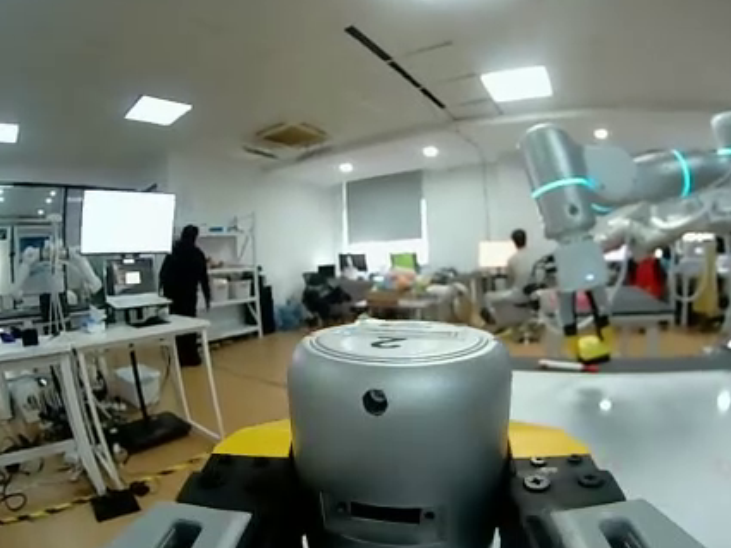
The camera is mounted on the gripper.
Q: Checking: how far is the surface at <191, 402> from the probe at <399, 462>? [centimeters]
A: The distance is about 292.9 centimeters.
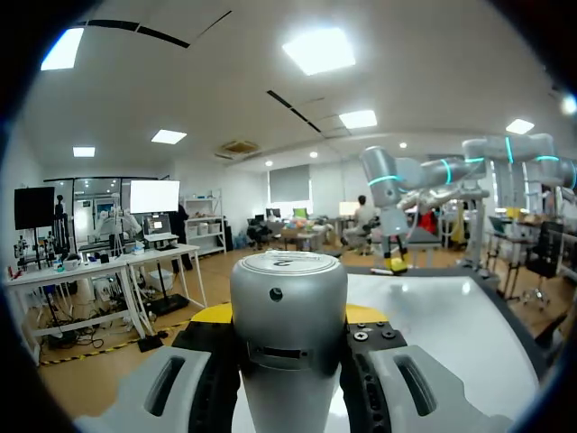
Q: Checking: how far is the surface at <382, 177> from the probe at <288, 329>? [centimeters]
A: The distance is about 55.9 centimeters.
